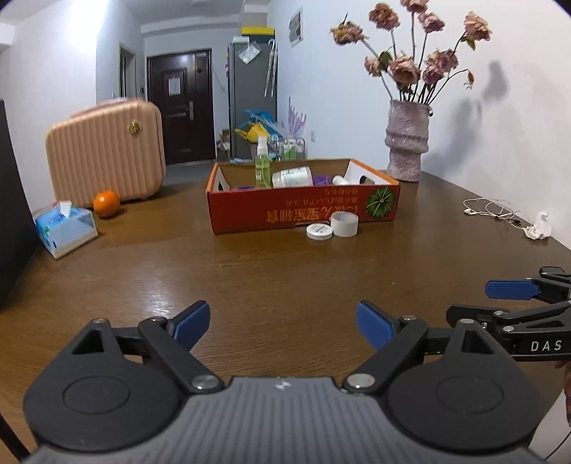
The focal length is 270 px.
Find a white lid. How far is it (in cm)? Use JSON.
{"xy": [322, 232], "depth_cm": 40.4}
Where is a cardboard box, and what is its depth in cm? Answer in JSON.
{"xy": [373, 195], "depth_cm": 43.3}
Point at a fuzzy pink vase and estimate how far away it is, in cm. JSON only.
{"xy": [407, 129], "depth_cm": 64.7}
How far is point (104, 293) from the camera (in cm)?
27.8
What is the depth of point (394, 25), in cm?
44.2
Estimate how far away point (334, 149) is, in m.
1.68
